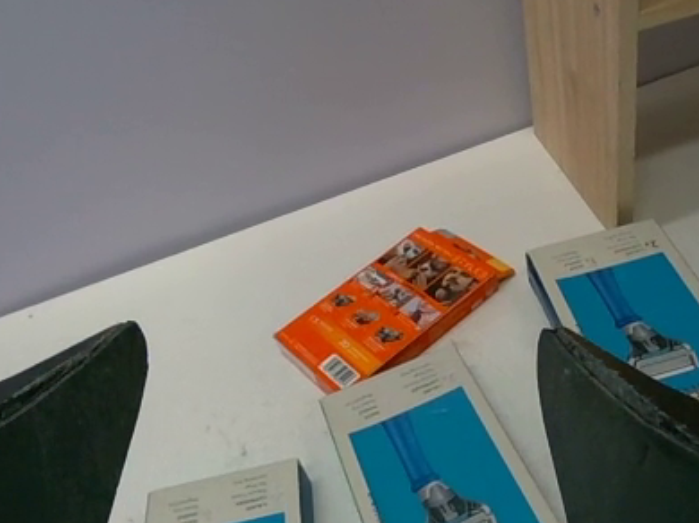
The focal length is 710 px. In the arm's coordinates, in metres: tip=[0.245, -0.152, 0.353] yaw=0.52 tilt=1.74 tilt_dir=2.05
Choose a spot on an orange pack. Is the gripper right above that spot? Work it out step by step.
Orange pack: pixel (396, 305)
Spot straight below the gripper: below the picture
Error right in the picture ≈ -0.040 m
Error up in the picture ≈ 0.323 m
Picture right, in the arm's axes = (cos(yaw), sin(yaw)) = (cos(0.52), sin(0.52)) = (0.868, 0.497)
Picture up, in the arm's axes = (-sin(yaw), cos(yaw)) = (-0.497, 0.868)
Move = error right × picture right + error up × picture up = -0.040 × (0.868, 0.497) + 0.323 × (-0.497, 0.868) = (-0.195, 0.260) m
Target = tip + move = (0.245, -0.152) + (-0.195, 0.260) = (0.050, 0.108) m
Length of the move = √((-0.195)² + 0.260²) = 0.325 m
Lined up (within 0.02 m)? 0.325 ≥ 0.02, so no
